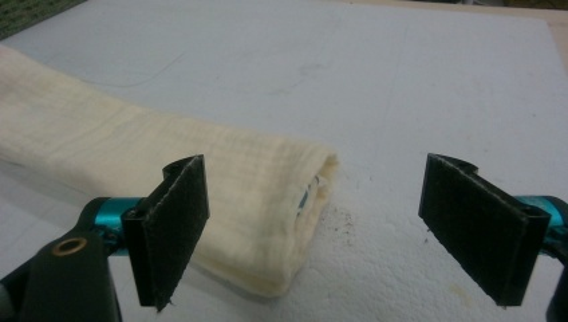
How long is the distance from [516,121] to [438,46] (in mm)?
109

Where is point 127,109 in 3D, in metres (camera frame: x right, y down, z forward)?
(-0.110, -0.036, 0.205)

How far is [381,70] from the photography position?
0.249 m

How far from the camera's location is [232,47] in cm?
29.7

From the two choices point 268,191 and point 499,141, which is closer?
point 268,191

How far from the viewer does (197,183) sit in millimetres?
96

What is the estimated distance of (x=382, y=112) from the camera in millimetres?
212

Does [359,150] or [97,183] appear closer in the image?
[97,183]

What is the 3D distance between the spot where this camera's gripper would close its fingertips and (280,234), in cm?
2.8

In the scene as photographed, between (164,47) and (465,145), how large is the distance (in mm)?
297

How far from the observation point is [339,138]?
7.77 inches

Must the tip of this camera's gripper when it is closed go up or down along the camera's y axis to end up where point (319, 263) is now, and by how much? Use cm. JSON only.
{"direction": "down", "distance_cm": 4.3}

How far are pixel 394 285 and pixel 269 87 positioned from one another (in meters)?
0.174

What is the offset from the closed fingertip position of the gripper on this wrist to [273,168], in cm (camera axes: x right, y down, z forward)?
(-1.4, -0.2, 4.4)

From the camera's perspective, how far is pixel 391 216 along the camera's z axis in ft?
0.507

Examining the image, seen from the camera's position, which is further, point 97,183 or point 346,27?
point 346,27

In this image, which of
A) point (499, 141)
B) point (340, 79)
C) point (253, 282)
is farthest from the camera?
point (340, 79)

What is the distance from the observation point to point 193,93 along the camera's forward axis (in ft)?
0.815

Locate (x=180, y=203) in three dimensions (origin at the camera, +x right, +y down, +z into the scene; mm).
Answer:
(-29, 12, 82)

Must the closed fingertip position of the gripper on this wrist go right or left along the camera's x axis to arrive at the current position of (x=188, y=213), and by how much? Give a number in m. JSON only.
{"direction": "left", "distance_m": 0.037}

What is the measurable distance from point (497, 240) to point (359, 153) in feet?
0.394

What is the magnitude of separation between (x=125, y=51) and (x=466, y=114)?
1.085 feet

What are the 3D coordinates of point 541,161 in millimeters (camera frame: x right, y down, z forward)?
(153, 1, 171)

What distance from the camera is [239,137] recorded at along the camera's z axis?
0.174 meters

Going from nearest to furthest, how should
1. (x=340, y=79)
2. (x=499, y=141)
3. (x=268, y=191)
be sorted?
1. (x=268, y=191)
2. (x=499, y=141)
3. (x=340, y=79)

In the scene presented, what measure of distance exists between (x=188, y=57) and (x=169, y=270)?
0.865 ft

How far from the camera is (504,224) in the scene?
0.067 m
